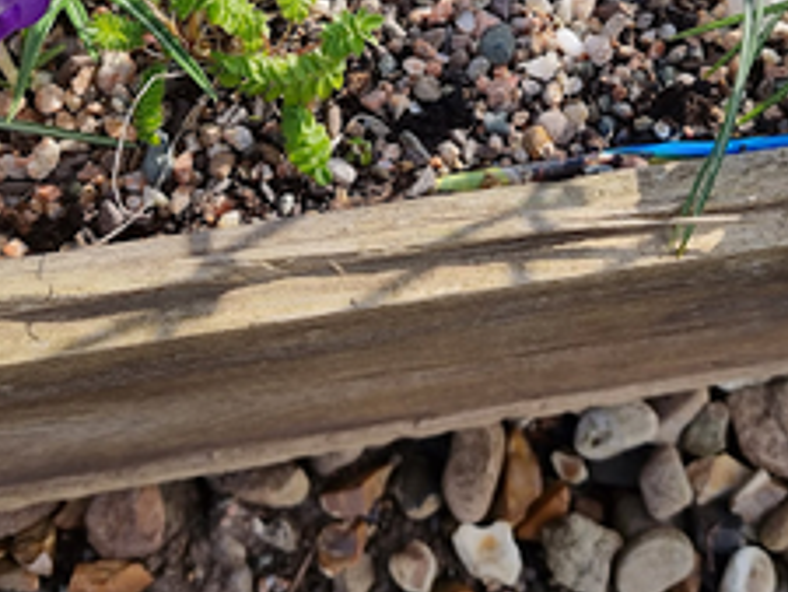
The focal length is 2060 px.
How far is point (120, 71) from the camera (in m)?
0.675
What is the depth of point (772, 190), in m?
0.641
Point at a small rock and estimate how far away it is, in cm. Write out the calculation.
Location: (474, 471)
Edges: (464, 520), (485, 429)
Apparent span = √((485 − 464)² + (520 − 429)²) = 93 px
Real span ≈ 3.4 cm
Depth = focal length × real span / apparent span = 2060 × 3.4 / 93 = 75.3 cm
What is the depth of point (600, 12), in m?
0.707
